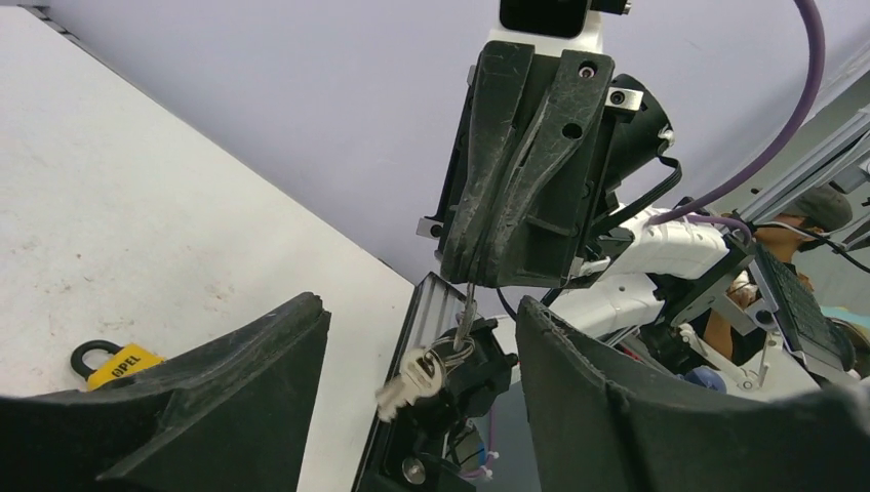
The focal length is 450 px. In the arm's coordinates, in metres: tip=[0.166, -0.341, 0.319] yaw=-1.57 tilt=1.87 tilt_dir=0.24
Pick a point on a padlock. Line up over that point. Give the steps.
Padlock: pixel (131, 359)
Going straight down, the gripper lands at: (417, 301)
Error right in the picture: about -0.098 m
Error up in the picture: about 0.142 m (measured parallel to the ground, though from here the point appears below the landing spot)
Picture right, in the arm's axes = (cos(yaw), sin(yaw)) = (cos(-1.57), sin(-1.57)) = (0.001, -1.000)
Picture up, in the arm's axes = (-sin(yaw), cos(yaw)) = (1.000, 0.001)
Move = error right * picture right + error up * picture up = -0.098 * (0.001, -1.000) + 0.142 * (1.000, 0.001) = (0.142, 0.098) m
Goal = tip + move = (0.166, -0.341) + (0.142, 0.098) = (0.308, -0.243) m
Distance to move = sqrt(0.142^2 + 0.098^2) = 0.173 m
Lined up already (within 0.02 m)? 0.173 >= 0.02, so no
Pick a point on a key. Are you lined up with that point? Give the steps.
Key: pixel (427, 383)
Going straight down, the gripper lands at: (417, 301)
Error right in the picture: about 0.151 m
Error up in the picture: about 0.219 m (measured parallel to the ground, though from here the point appears below the landing spot)
Picture right, in the arm's axes = (cos(yaw), sin(yaw)) = (cos(-1.57), sin(-1.57)) = (0.001, -1.000)
Picture up, in the arm's axes = (-sin(yaw), cos(yaw)) = (1.000, 0.001)
Move = error right * picture right + error up * picture up = 0.151 * (0.001, -1.000) + 0.219 * (1.000, 0.001) = (0.219, -0.151) m
Goal = tip + move = (0.166, -0.341) + (0.219, -0.151) = (0.385, -0.492) m
Distance to move = sqrt(0.219^2 + (-0.151)^2) = 0.266 m
Lined up (within 0.02 m)? 0.266 >= 0.02, so no
